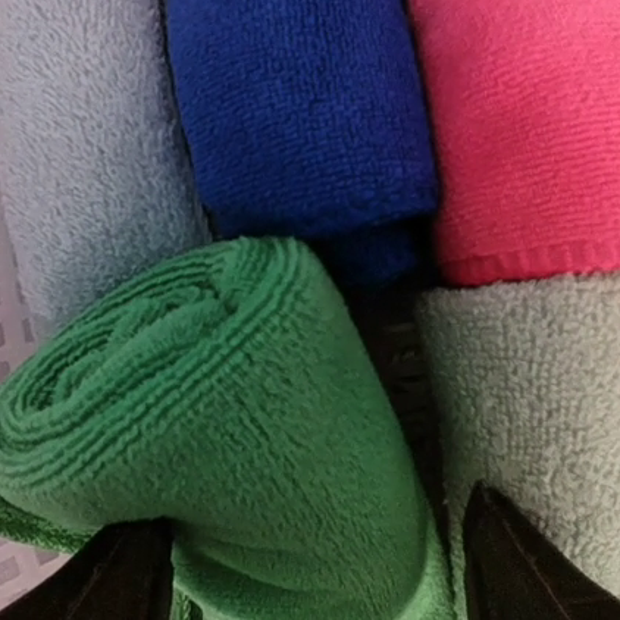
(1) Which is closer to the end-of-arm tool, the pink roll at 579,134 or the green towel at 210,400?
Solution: the green towel
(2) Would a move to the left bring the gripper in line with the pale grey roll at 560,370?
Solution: nope
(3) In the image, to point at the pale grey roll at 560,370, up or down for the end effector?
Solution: up
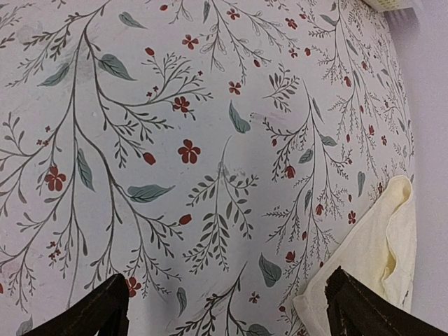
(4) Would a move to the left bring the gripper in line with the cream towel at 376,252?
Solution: nope
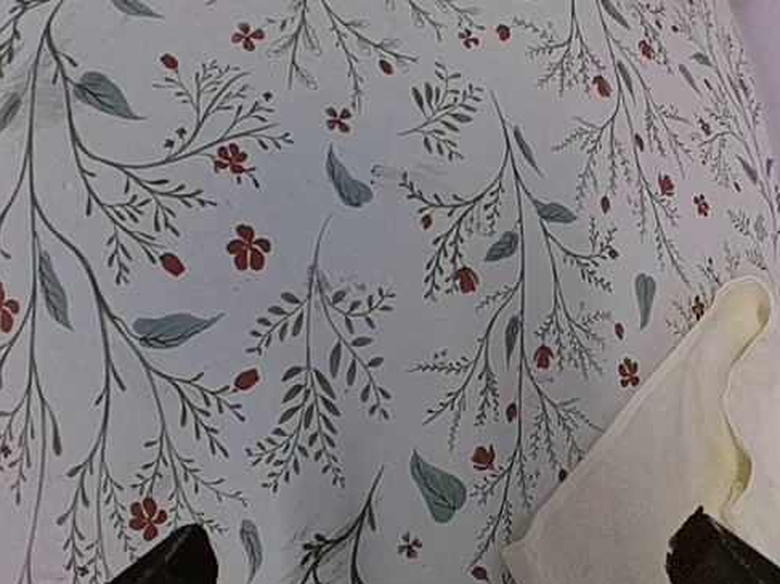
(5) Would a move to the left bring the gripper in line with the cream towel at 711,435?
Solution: nope
